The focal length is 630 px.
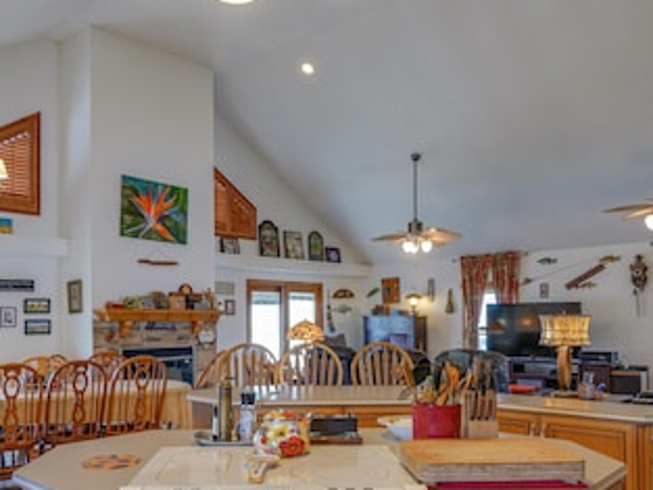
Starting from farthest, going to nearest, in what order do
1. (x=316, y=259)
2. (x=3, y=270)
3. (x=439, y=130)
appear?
(x=316, y=259)
(x=439, y=130)
(x=3, y=270)

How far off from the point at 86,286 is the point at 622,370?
271 inches

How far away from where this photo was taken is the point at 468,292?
10.4 m

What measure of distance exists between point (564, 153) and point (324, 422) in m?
6.17

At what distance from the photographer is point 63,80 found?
22.9ft

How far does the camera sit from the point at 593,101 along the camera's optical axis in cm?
673

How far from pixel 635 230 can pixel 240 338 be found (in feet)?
18.6

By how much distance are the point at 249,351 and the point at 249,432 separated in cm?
224

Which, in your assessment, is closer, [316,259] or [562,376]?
[562,376]

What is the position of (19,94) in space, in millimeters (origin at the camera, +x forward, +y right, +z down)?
(6727, -3318, -1599)

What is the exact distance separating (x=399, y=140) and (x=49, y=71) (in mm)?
4196

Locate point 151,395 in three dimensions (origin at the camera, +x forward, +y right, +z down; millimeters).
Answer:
(4721, -1382, 1182)

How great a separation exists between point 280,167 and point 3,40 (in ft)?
14.4

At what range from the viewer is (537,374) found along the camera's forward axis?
903 centimetres

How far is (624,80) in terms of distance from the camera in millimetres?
6410

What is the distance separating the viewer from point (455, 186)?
28.6ft

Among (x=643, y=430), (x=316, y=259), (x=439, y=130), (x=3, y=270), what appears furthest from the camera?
(x=316, y=259)

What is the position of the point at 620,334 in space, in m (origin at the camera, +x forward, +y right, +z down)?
(9.09, 4.11, 1.30)

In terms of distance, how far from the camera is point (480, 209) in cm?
914

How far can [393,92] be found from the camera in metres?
7.47

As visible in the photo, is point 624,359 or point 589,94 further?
point 624,359

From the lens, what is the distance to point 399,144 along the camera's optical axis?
824cm

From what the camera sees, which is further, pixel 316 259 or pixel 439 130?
pixel 316 259
